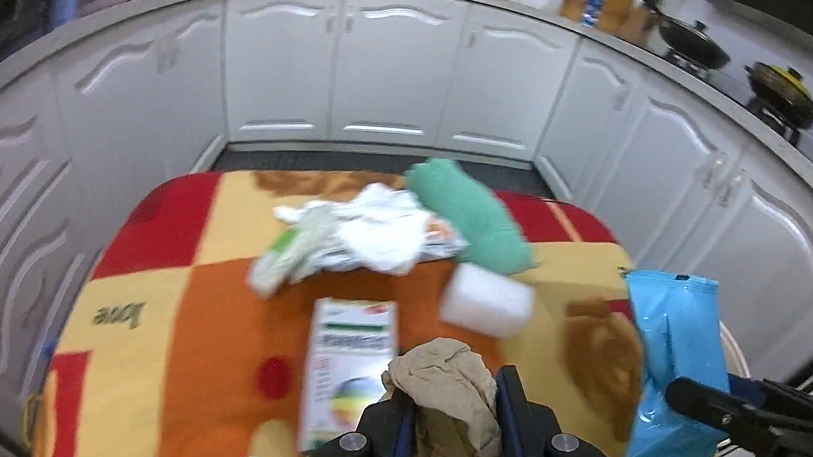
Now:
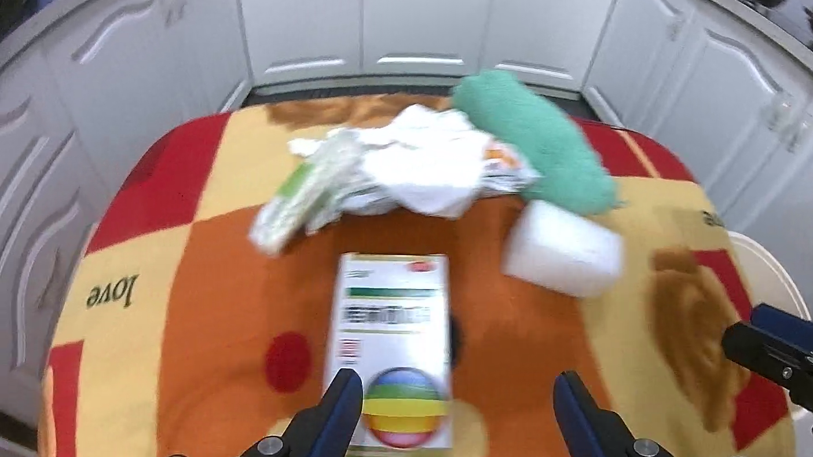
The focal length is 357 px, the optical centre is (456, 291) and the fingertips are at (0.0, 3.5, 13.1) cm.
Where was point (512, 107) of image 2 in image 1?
[450, 190]
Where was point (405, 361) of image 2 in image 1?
[364, 374]
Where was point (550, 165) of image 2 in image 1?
[477, 235]
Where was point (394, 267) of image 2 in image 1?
[357, 309]
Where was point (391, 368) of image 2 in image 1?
[353, 378]
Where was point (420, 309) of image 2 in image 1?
[376, 339]
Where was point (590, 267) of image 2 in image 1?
[507, 314]
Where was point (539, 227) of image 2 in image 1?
[467, 283]
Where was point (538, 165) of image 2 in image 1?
[467, 236]
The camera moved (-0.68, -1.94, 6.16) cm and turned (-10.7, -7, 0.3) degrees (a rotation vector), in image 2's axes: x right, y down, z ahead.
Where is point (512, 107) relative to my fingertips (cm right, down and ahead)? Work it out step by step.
Match in image 1: (450, 190)
Lens distortion: too large to triangulate
Depth by eye ≈ 20.4 cm
Right of the camera ≈ 3.5 cm
Down from the camera ≈ -11.7 cm
Offset = (right, down, depth) − fingertips = (3.5, -11.7, 20.4) − (0.0, 3.5, 13.1) = (3.5, -15.2, 7.3) cm
If I closed now, would that point be between the fingertips? no
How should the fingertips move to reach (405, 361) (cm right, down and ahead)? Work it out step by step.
Match in image 1: (364, 374)
Lens distortion: small
Without the rotation = (364, 374) rotated by (10.7, 7, -0.3) degrees = (411, 305)
Disparity in y = 305 − 361 = -56 px
Pixels from centre = 305 − 291 = 14 px
Depth = (focal length × move down − pixels from centre × move ahead) / disparity = (357 × (-1.94) − 14 × 6.16) / (-56) = (-692.58 − 86.24) / (-56) = -778.82 / (-56) = 13.9 cm
Right of the camera = (x − centre x) × depth / focal length = (405 − 456) × 13.9 / 357 = -2.0 cm
Down from the camera = (y − centre y) × depth / focal length = (361 − 291) × 13.9 / 357 = 2.7 cm
Offset = (right, down, depth) − fingertips = (-2.0, 2.7, 13.9) − (0.0, 3.5, 13.1) = (-2.0, -0.8, 0.8) cm
If I closed now, would that point be between the fingertips? maybe
